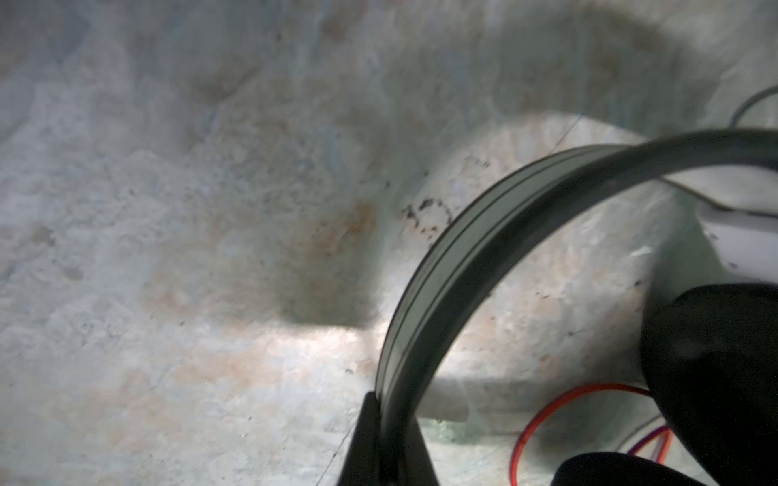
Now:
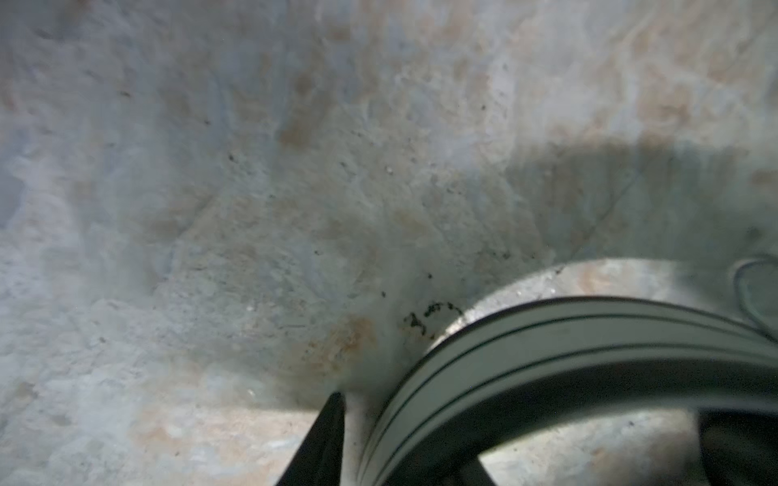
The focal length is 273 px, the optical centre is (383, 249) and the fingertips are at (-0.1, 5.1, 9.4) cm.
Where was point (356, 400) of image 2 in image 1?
[353, 284]
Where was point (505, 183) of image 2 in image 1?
[490, 102]
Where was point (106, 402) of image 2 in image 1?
[122, 259]
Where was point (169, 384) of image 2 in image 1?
[187, 247]
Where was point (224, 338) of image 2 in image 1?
[246, 206]
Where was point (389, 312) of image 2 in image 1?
[391, 201]
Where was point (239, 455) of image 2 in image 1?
[241, 331]
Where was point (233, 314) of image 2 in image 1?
[258, 184]
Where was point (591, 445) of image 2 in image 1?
[539, 351]
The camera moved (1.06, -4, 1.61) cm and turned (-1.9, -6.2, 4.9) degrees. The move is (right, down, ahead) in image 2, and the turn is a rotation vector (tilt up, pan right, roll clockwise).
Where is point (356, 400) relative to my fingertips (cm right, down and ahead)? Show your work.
Same point in image 1: (353, 284)
Lens distortion: small
Without the rotation = (353, 284) rotated by (1.9, 6.2, -4.9) degrees = (385, 276)
Disparity in y = 276 − 400 = -124 px
Pixels from centre = 276 − 249 = 27 px
Depth = (focal length × move down − pixels from centre × move ahead) / disparity = (273 × (-4) − 27 × 1.61) / (-124) = (-1092 − 43.47) / (-124) = -1135.47 / (-124) = 9.2 cm
Right of the camera ≈ -0.9 cm
Down from the camera ≈ 4.7 cm
Offset = (right, down, depth) − fingertips = (-0.9, 4.7, 9.2) − (-0.1, 5.1, 9.4) = (-0.8, -0.4, -0.2) cm
Between the fingers? yes
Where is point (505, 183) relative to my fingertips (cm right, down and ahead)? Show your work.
Same point in image 1: (490, 102)
Lens distortion: small
Without the rotation = (490, 102) rotated by (1.9, 6.2, -4.9) degrees = (514, 72)
Disparity in y = 72 − 183 = -111 px
Pixels from centre = 72 − 249 = -177 px
Depth = (focal length × move down − pixels from centre × move ahead) / disparity = (273 × (-4) − (-177) × 1.61) / (-111) = (-1092 − (-284.97)) / (-111) = -807.03 / (-111) = 7.3 cm
Right of the camera ≈ 3.3 cm
Down from the camera ≈ -1.6 cm
Offset = (right, down, depth) − fingertips = (3.3, -1.6, 7.3) − (-0.1, 5.1, 9.4) = (3.4, -6.7, -2.1) cm
Between the fingers? no
